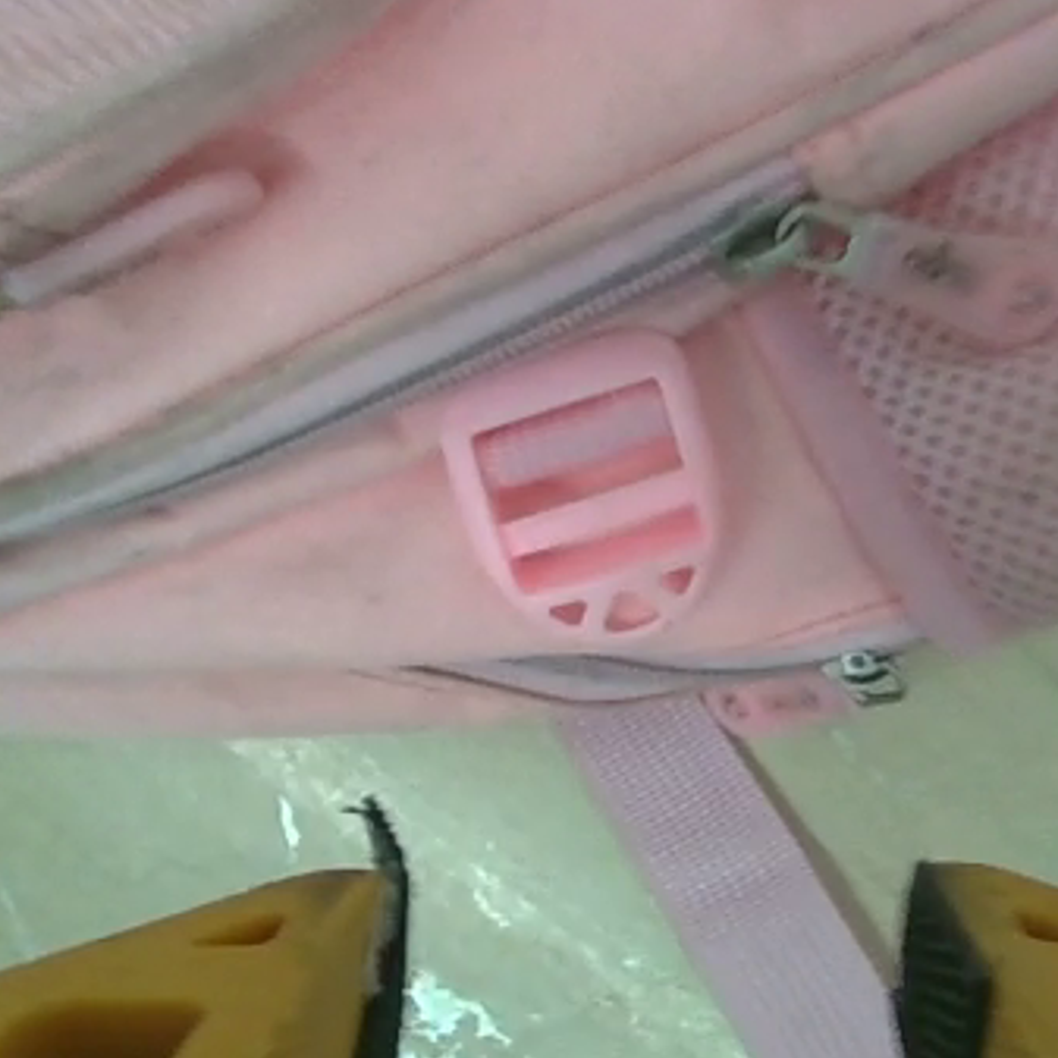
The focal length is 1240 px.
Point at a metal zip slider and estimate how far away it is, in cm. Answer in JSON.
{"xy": [996, 290], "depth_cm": 15.4}
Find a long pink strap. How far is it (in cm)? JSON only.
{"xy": [764, 933], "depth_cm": 21.0}
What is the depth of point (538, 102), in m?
0.14
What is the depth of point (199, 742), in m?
0.23
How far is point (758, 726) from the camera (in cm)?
20.2
